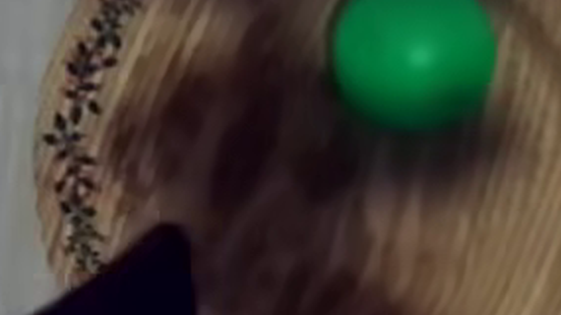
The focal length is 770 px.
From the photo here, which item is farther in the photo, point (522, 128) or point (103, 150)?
point (103, 150)

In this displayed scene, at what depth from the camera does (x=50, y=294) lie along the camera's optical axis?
37.2 cm

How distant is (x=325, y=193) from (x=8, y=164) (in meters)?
0.161

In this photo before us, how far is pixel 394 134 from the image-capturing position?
0.331 m

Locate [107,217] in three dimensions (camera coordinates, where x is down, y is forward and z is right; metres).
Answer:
(0.029, 0.356, -0.082)

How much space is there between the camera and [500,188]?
32.4 cm

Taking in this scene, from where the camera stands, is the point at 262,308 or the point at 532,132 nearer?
the point at 532,132

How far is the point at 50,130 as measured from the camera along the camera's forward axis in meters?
0.354

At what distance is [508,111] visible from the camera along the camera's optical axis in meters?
0.320

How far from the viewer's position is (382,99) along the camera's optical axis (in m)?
0.277

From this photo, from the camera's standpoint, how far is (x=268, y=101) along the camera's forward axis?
1.116ft

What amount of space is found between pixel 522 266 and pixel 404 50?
0.121m

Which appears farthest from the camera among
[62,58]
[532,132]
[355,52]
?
[62,58]

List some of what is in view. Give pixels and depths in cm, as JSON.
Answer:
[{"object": "round wooden board", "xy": [245, 199], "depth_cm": 34.7}, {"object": "pear", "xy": [412, 46], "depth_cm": 26.7}]

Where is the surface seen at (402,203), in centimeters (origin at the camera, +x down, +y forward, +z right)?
(2.0, 33.3, 5.3)

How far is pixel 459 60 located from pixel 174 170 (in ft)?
0.477

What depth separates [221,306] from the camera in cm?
35.3

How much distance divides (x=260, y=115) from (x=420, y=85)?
9.2 centimetres
